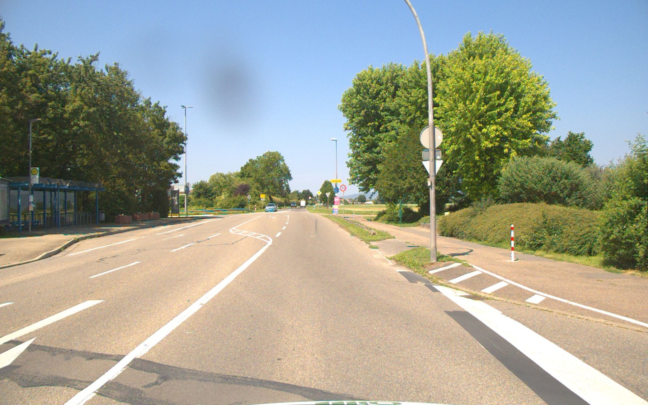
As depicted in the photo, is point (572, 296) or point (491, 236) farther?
point (491, 236)

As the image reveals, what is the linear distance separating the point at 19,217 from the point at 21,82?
7.34m

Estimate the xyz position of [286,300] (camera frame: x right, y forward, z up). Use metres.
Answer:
(-0.67, 8.52, -1.51)

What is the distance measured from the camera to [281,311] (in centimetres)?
772

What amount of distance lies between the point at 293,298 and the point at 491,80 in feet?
102

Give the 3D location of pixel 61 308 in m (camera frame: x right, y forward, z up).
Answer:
(-3.95, 8.05, -1.55)

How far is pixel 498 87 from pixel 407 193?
32.5 ft

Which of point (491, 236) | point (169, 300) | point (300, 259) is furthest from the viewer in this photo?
point (491, 236)

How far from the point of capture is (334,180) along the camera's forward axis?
5860 cm

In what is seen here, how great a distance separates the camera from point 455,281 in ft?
36.6

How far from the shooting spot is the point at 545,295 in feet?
30.3

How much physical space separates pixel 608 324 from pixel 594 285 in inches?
125

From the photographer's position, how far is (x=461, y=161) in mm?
38211

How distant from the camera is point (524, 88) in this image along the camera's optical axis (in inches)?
1413

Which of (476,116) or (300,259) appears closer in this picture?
(300,259)

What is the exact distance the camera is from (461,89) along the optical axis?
3659cm

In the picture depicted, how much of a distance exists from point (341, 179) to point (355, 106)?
9.42 m

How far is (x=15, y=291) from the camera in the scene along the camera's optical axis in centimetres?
997

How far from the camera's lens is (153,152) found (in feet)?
164

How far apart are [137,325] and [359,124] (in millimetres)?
46505

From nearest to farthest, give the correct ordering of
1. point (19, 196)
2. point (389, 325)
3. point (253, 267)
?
point (389, 325)
point (253, 267)
point (19, 196)

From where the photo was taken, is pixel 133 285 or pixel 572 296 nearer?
pixel 572 296

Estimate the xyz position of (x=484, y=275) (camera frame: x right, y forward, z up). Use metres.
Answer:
(3.33, 11.69, -1.55)
